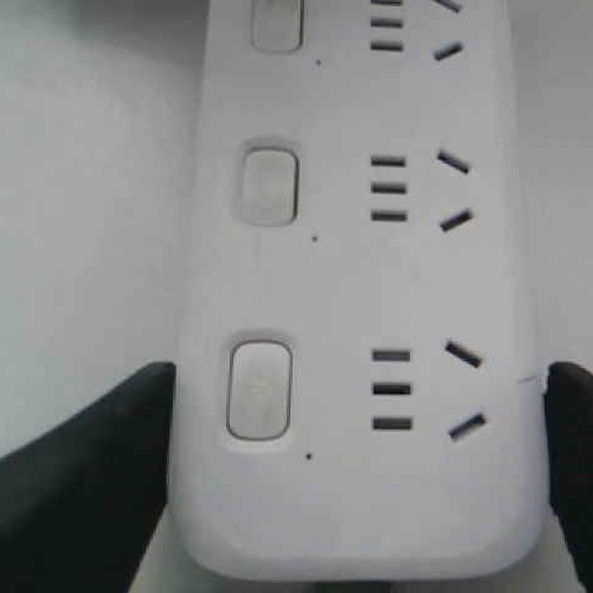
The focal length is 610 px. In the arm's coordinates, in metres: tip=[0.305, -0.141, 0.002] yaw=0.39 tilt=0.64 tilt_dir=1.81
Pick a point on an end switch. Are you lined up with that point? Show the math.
End switch: at (260, 388)
Spot straight below the gripper: (367, 431)
Offset right in the image ≈ -0.022 m
Offset up in the image ≈ 0.008 m
Image right, in the arm's axes = (cos(yaw), sin(yaw)) = (cos(0.39), sin(0.39)) = (0.925, 0.380)
Image up, in the arm's axes = (-sin(yaw), cos(yaw)) = (-0.380, 0.925)
Move = offset right × image right + offset up × image up = -0.022 × (0.925, 0.380) + 0.008 × (-0.380, 0.925) = (-0.023, -0.001) m
Goal = tip + move = (0.305, -0.141) + (-0.023, -0.001) = (0.282, -0.142) m
Distance to move = √((-0.023)² + (-0.001)²) = 0.023 m
Lined up (within 0.02 m)? 0.023 ≥ 0.02, so no
